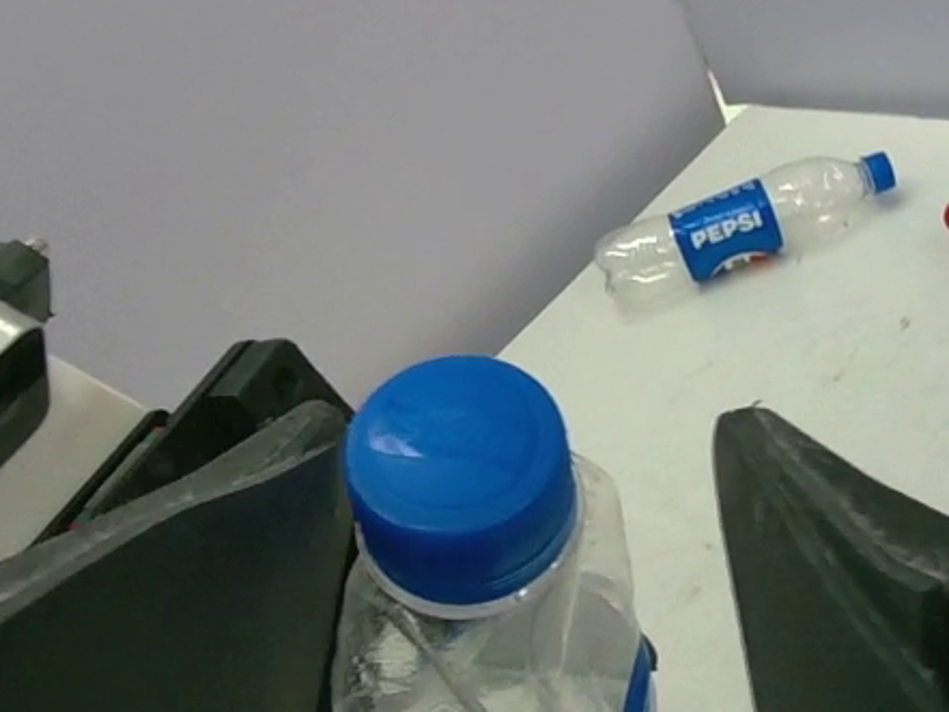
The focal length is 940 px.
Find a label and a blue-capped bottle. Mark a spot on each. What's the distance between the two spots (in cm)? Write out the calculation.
Label: at (728, 233), depth ~ 70.9 cm
Blue-capped bottle: at (790, 211), depth ~ 71.1 cm
Offset in the image plane ~ 5.1 cm
Depth offset = 71.1 - 70.9 = 0.2 cm
Straight-line distance = sqrt(offset in the image plane**2 + depth offset**2) = sqrt(5.1**2 + 0.2**2) = 5.1 cm
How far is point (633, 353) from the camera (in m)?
0.72
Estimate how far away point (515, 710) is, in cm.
14.5
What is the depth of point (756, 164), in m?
0.85
